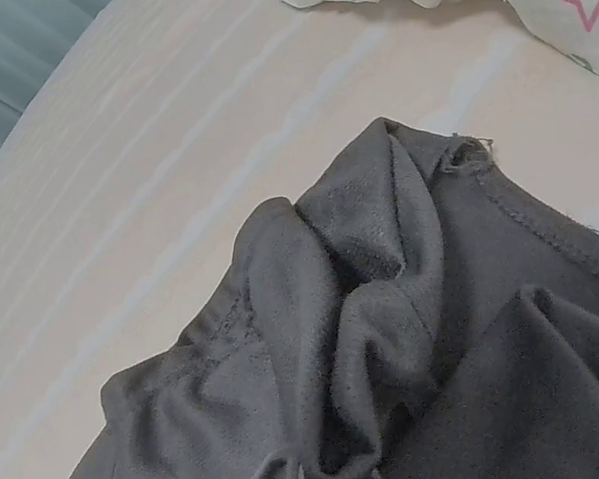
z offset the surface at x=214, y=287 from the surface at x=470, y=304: 3.0 inches
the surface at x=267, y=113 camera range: 9.0 inches
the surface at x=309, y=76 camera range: 8.7 inches
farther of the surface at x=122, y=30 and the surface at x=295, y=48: the surface at x=122, y=30
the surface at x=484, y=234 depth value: 4.9 inches
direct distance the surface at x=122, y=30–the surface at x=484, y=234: 25.8 inches
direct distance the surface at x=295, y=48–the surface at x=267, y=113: 2.1 inches
